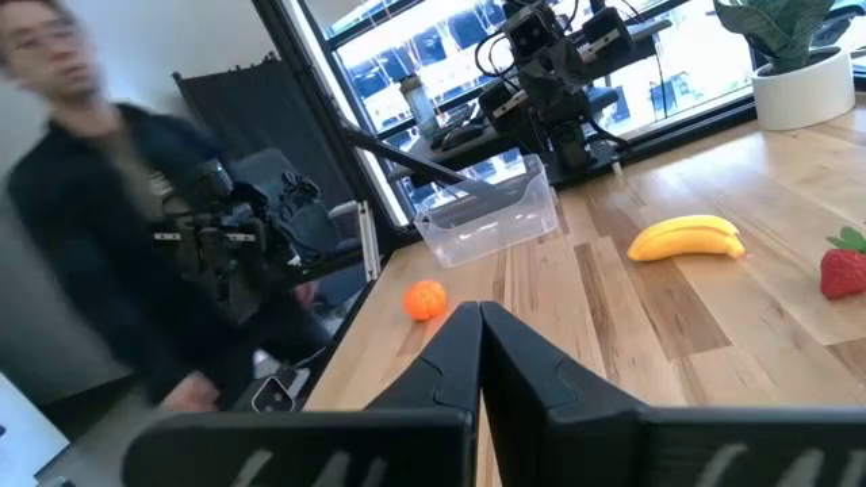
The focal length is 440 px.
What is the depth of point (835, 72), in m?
0.521
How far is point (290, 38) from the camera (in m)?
0.690
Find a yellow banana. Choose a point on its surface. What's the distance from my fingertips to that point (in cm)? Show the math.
Where the fingertips would meet: pixel (480, 320), depth ≈ 10.9 cm
Yellow banana: pixel (701, 234), depth ≈ 39.9 cm
Ahead = object depth - fingertip depth = 39.9 - 10.9 = 29.0 cm
Right of the fingertips ≈ 23.0 cm
Down from the fingertips ≈ -2.9 cm
Distance = √(ahead² + right² + down²) = √(29.0² + 23.0² + (-2.9)²) = 37.1 cm
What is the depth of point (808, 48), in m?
0.543
